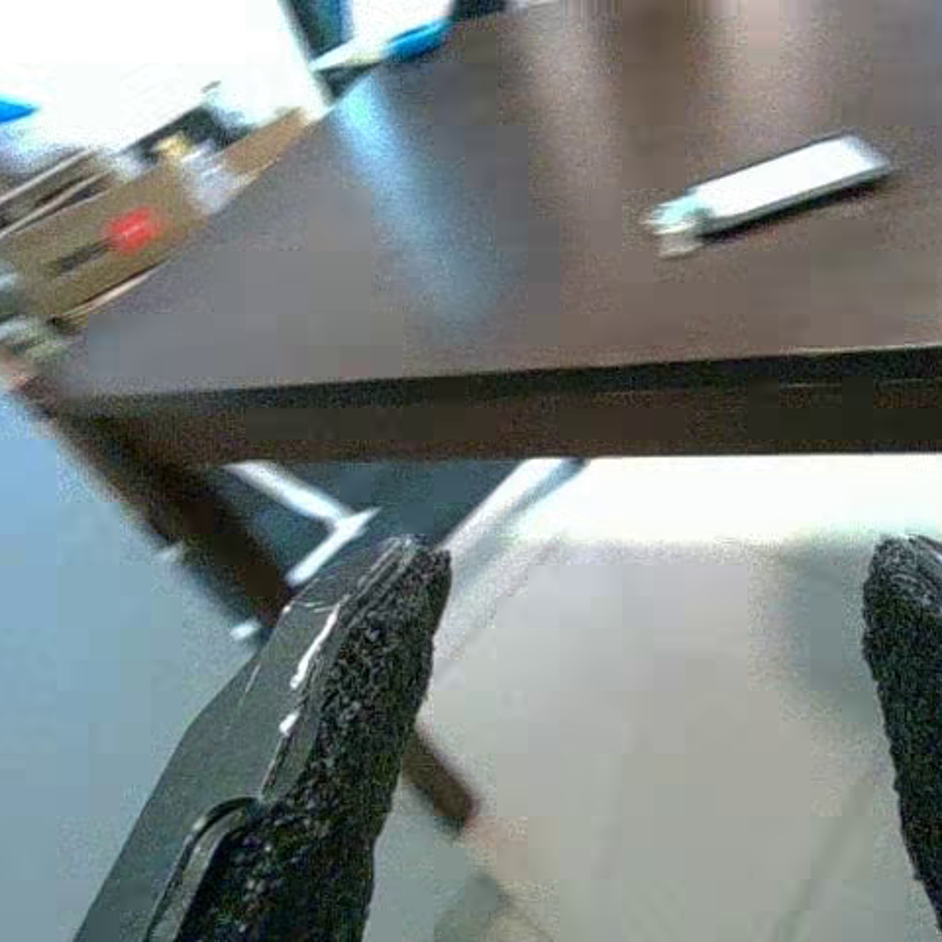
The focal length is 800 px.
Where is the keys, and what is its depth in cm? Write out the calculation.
Position in the image: (774, 183)
Opposite edges: (654, 233), (877, 149)
Apparent size = √((877 − 654)² + (233 − 149)²) = 238 px
Actual size ≈ 11.1 cm
Distance = focal length × actual size / apparent size = 800 × 11.1 / 238 = 37.3 cm
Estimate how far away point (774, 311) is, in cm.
31.9
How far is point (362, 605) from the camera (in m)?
0.089
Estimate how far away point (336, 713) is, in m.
0.076
